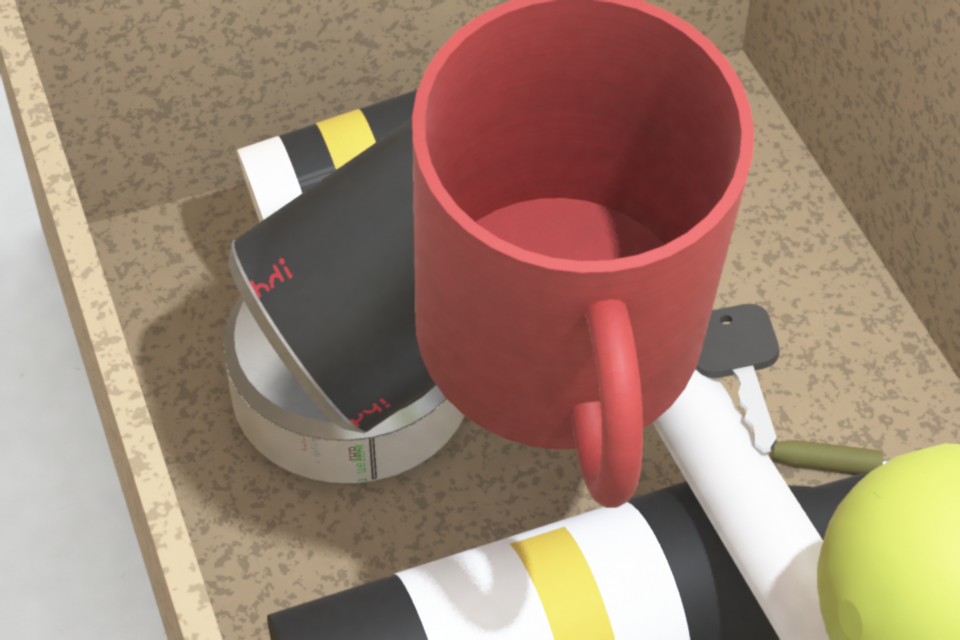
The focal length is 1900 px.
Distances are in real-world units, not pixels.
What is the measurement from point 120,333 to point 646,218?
15.9 centimetres

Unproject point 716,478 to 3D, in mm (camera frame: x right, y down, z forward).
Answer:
(69, 46, 556)

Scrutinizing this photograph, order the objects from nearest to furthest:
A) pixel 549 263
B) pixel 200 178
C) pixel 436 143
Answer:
pixel 549 263 < pixel 436 143 < pixel 200 178

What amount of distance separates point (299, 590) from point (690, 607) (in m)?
0.137

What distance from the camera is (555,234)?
551mm

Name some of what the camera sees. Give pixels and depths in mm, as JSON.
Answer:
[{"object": "key", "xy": [741, 360], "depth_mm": 583}, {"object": "mug", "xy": [576, 181], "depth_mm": 549}]

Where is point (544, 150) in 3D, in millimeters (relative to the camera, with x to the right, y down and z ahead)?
(18, -48, 535)

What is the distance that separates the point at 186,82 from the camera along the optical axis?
687 mm

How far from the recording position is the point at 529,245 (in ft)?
1.802

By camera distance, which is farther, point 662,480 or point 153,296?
point 153,296

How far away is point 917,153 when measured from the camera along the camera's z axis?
0.662 metres

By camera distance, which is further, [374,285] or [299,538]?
[299,538]

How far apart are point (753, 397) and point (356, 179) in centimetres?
13.7

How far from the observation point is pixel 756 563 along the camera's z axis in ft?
1.754

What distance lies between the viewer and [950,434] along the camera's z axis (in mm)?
665

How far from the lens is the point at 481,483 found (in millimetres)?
652

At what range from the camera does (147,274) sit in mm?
709

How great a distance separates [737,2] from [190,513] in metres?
0.303
